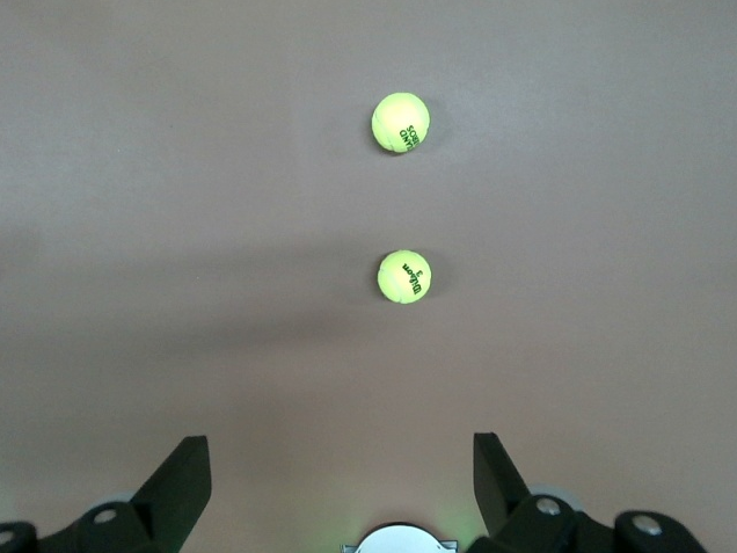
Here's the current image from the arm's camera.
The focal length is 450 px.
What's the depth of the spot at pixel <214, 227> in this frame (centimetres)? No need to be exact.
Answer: 60 centimetres
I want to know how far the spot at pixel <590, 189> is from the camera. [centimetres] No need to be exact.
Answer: 58 centimetres
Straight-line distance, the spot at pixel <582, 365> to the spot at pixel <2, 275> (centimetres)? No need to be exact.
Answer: 83 centimetres
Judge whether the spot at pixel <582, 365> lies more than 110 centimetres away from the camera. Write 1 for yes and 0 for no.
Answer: 0
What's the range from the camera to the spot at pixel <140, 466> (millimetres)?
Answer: 691 millimetres
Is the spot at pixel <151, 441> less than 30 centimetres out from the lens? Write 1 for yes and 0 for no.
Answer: 0
